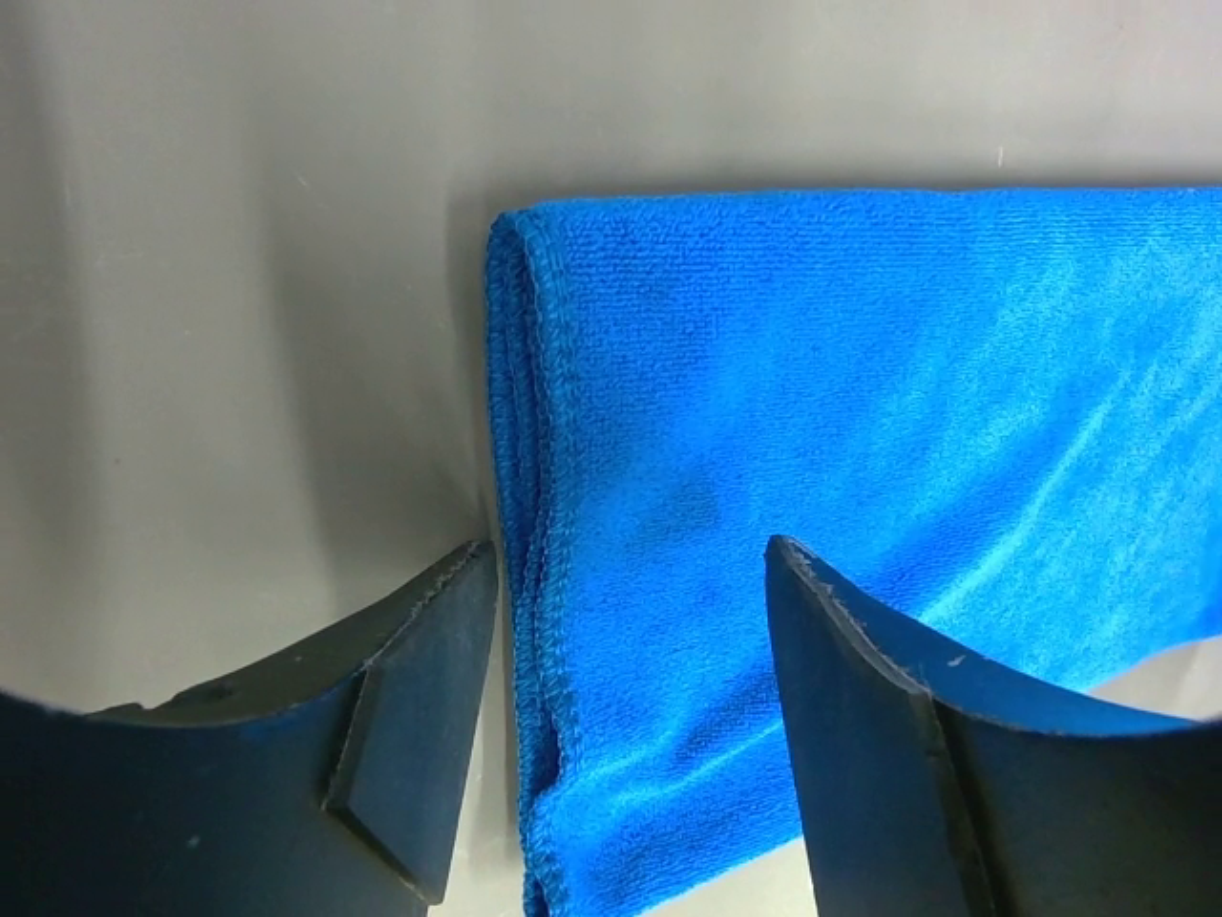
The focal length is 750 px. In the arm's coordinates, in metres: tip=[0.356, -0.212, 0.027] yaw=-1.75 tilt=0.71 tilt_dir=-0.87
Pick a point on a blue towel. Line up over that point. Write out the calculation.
Blue towel: pixel (951, 390)
Where the gripper would land: (625, 555)
Offset right in the image ≈ 0.084 m
Offset up in the image ≈ 0.024 m
Image right, in the arm's axes = (cos(yaw), sin(yaw)) = (cos(-1.75), sin(-1.75)) = (-0.178, -0.984)
Image up, in the arm's axes = (-sin(yaw), cos(yaw)) = (0.984, -0.178)
Move = offset right × image right + offset up × image up = 0.084 × (-0.178, -0.984) + 0.024 × (0.984, -0.178) = (0.009, -0.087) m
Target = tip + move = (0.356, -0.212) + (0.009, -0.087) = (0.365, -0.299) m
Distance to move = √(0.009² + (-0.087)²) = 0.087 m
Lined up before moving (within 0.02 m)? 0.087 ≥ 0.02, so no
